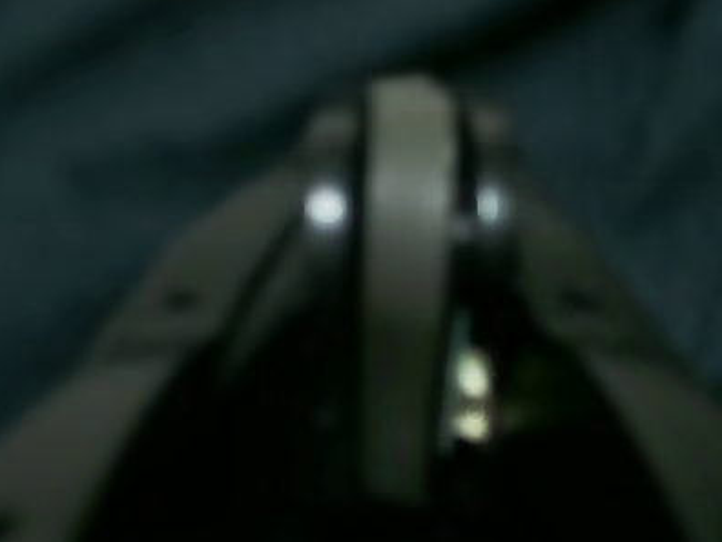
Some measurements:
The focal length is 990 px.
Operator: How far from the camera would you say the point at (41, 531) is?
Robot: The depth of the point at (41, 531) is 63 millimeters.
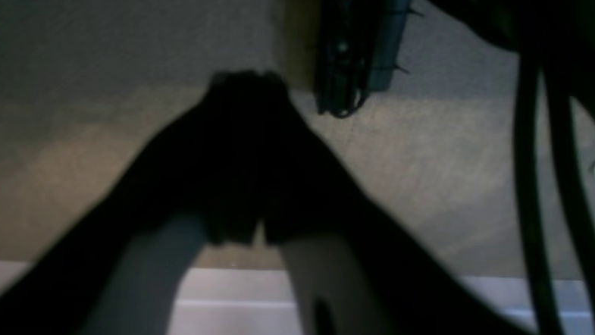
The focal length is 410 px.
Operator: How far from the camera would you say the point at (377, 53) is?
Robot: The depth of the point at (377, 53) is 608 millimeters.
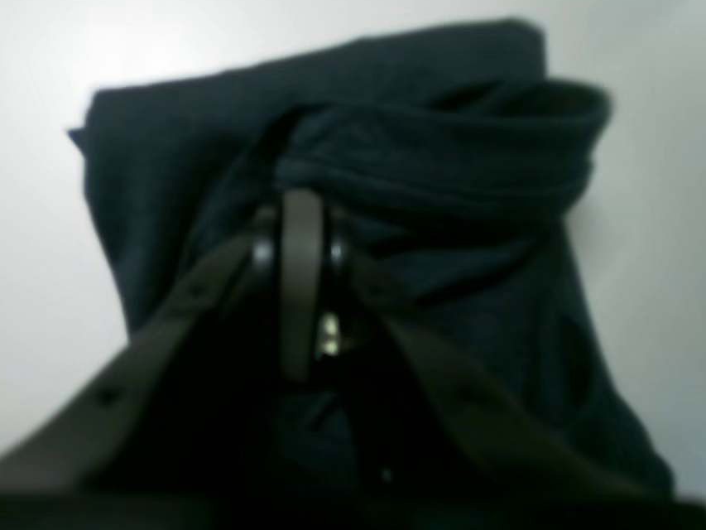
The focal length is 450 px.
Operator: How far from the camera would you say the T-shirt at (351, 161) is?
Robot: The depth of the T-shirt at (351, 161) is 126 millimeters.
